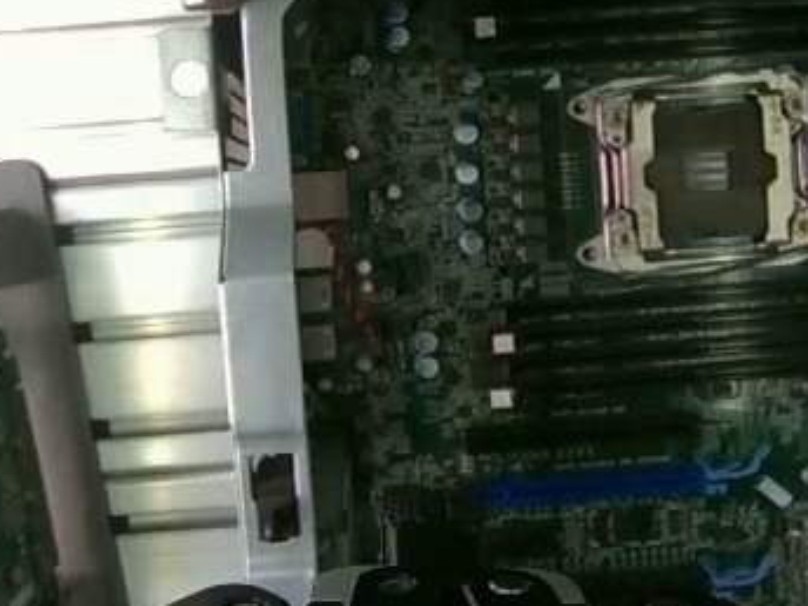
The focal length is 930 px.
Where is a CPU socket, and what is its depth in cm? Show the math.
Location: (703, 156)
Opposite edges: (699, 78), (711, 270)
Apparent size = sqrt((711 - 699)^2 + (270 - 78)^2) = 192 px
Physical size ≈ 7.3 cm
Depth = focal length * physical size / apparent size = 930 * 7.3 / 192 = 35.4 cm
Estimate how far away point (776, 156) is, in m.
0.35
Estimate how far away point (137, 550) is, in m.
0.37
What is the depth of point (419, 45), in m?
0.35
